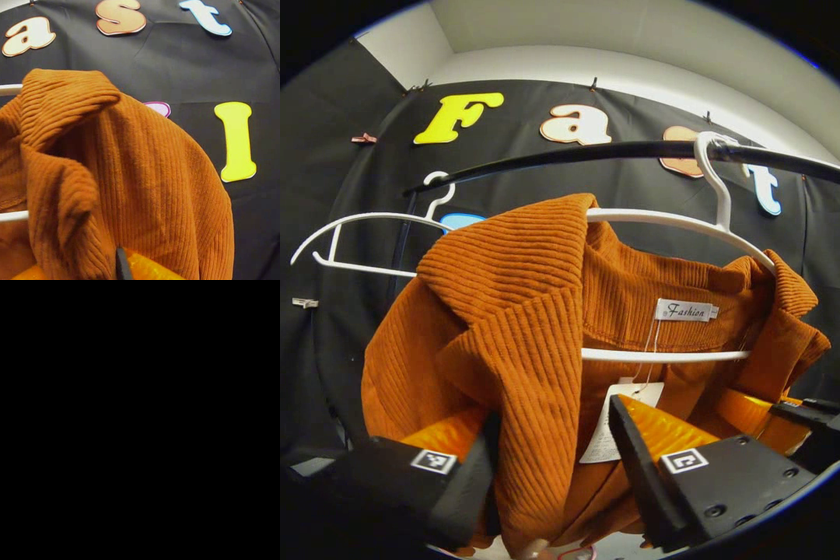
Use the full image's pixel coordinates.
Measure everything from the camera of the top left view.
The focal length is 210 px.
> Pick the nearer of pixel (149, 46) and pixel (62, 257).
pixel (62, 257)
> Camera distance of pixel (38, 153)? A rough figure will do.
8 cm
> Find the depth of pixel (124, 10). A rough figure will do.
65 cm
> How far from the camera would you say pixel (156, 45) is? A rough figure will do.
64 cm
